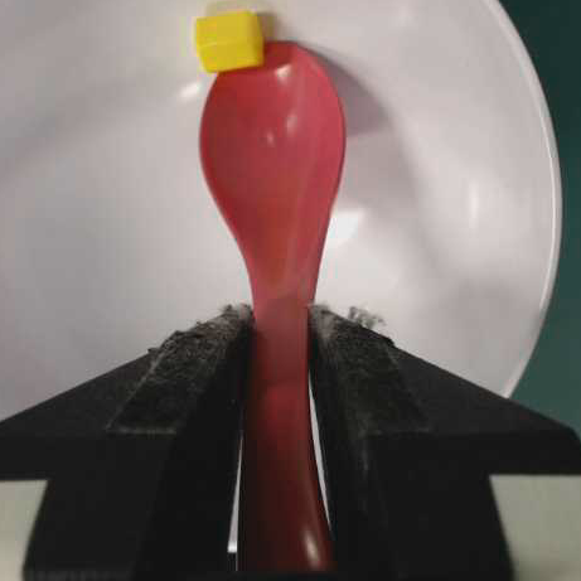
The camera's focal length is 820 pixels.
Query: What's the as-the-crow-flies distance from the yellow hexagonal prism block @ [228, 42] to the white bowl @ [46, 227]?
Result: Looks like 7.3 cm.
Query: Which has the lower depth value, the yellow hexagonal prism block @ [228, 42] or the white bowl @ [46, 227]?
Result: The closer one is the yellow hexagonal prism block.
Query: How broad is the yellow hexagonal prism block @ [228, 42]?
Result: About 1.7 cm, judging by the image.
